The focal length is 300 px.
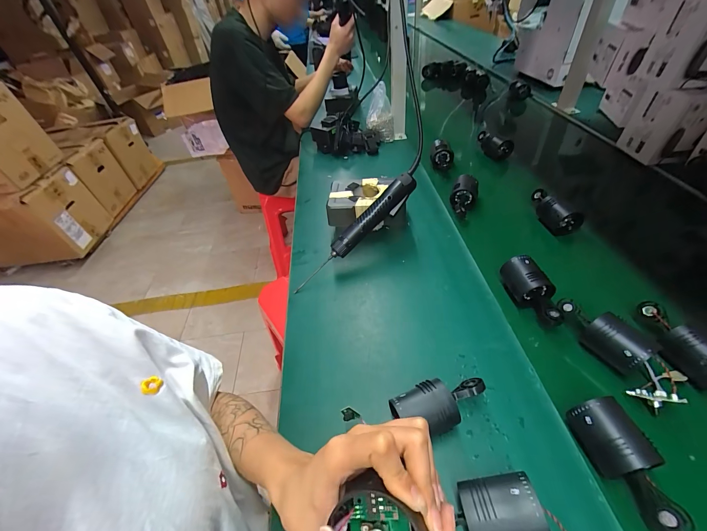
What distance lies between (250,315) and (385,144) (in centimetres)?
102.1

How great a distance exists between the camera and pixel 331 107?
4.145ft

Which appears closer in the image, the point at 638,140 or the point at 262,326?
the point at 638,140

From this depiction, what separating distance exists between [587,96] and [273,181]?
1.146 meters

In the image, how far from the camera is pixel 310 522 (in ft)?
0.622

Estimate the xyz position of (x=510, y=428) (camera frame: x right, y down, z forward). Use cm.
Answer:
(18.7, 19.4, 35.9)

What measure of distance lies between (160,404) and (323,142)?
0.884 m

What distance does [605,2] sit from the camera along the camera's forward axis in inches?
32.15

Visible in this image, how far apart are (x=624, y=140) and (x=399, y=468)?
3.313 ft

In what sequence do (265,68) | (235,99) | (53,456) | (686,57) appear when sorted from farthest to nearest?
1. (235,99)
2. (265,68)
3. (686,57)
4. (53,456)

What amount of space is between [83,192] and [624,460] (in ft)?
9.766

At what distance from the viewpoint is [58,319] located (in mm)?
208

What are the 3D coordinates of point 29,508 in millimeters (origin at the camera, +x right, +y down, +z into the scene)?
(-163, 123, 152)

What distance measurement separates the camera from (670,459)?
332 millimetres

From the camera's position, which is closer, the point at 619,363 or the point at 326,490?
the point at 326,490

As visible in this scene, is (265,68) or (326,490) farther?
(265,68)

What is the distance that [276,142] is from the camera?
1190 millimetres

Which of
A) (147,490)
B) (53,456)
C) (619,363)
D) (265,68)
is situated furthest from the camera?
(265,68)

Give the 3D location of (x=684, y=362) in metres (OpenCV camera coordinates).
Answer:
(0.422, 0.123, 0.383)

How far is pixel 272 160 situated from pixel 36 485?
3.997 feet

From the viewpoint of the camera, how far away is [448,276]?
0.534 m

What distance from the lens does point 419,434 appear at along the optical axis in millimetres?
182

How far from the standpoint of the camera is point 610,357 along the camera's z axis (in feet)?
1.300
